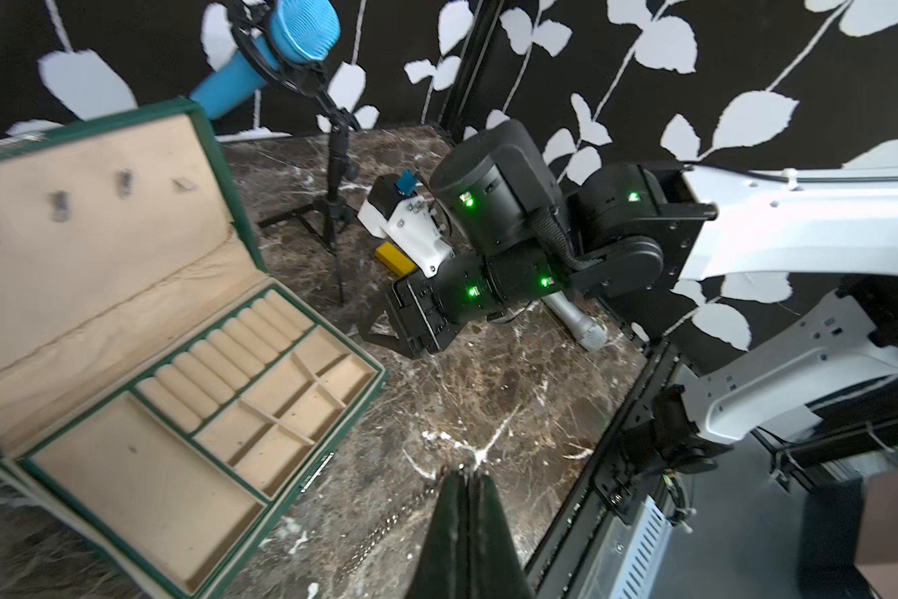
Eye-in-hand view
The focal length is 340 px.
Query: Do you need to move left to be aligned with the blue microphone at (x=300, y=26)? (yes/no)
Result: Yes.
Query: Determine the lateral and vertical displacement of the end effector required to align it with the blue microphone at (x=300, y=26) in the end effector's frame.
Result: Move 149 mm to the left and 152 mm up.
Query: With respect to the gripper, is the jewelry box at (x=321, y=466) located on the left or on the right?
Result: I'd say left.
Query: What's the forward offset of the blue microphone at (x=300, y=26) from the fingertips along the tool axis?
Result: 309 mm ahead.
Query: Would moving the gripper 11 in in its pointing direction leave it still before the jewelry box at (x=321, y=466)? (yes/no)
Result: No.
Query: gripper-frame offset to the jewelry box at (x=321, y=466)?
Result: The fingertips will meet the jewelry box at (x=321, y=466) after a gripper-frame move of 143 mm to the left, 200 mm down and 164 mm forward.
